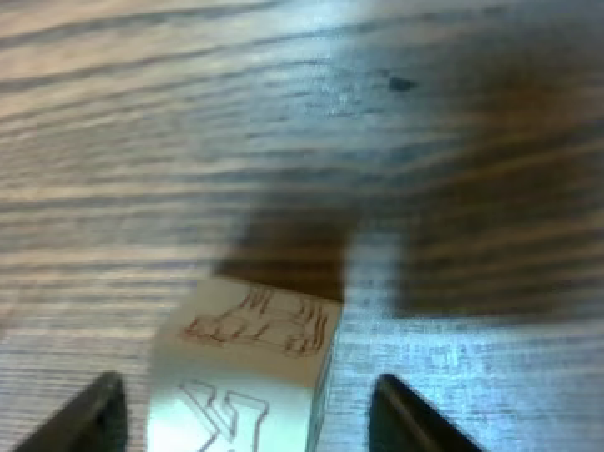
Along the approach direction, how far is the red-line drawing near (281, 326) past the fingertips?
0.012 metres more.
